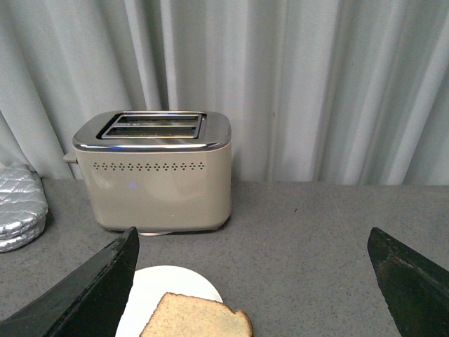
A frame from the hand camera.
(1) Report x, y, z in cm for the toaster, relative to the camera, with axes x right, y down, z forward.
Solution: (-10.5, -0.6, 42.2)
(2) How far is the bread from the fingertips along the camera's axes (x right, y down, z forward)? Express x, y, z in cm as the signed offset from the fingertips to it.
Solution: (-6.5, 15.9, 25.1)
